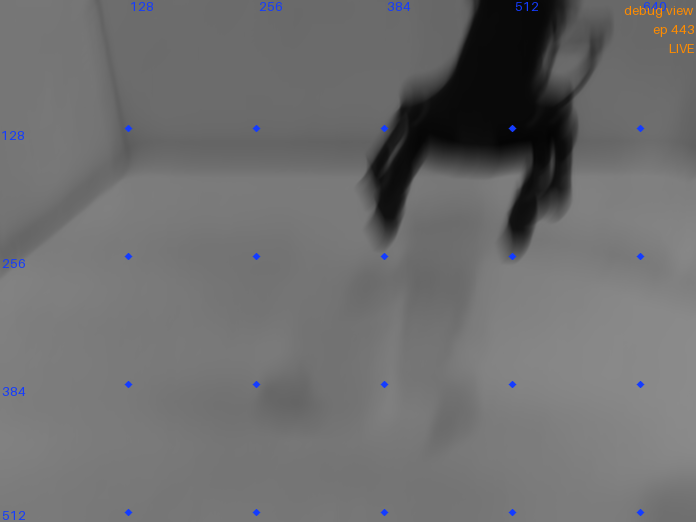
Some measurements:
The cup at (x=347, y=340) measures 5.8cm across.
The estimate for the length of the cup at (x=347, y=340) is 9.4cm.
